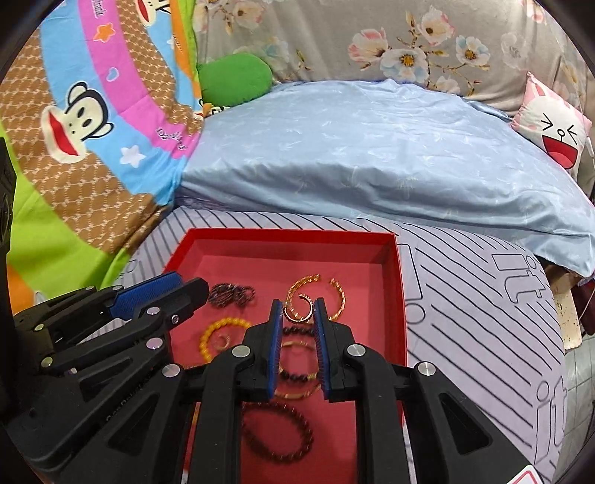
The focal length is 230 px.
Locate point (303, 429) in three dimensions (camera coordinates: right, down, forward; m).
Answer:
(0.004, 0.144, 0.145)

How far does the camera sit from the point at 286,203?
15.84 inches

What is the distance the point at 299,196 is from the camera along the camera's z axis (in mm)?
393

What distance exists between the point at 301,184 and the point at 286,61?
84.8 cm

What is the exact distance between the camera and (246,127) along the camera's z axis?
20.68 inches

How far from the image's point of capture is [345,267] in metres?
0.249

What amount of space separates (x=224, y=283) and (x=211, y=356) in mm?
88

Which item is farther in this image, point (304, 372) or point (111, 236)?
point (111, 236)

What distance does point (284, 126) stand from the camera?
490mm

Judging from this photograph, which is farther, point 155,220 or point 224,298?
point 155,220

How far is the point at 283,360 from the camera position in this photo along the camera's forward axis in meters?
0.190

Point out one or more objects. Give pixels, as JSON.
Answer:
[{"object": "small rose-gold open ring", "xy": [299, 307]}, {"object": "dark bead strand", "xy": [231, 292]}, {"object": "twisted gold bangle", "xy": [334, 294]}]

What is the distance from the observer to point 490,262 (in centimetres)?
22.0

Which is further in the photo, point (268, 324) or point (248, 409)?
point (248, 409)

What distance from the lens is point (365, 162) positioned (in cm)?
33.9

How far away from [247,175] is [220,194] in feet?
0.259

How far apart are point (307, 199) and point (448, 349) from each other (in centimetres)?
31.4

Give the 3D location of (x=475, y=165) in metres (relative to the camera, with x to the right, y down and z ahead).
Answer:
(0.337, -0.162, 0.322)
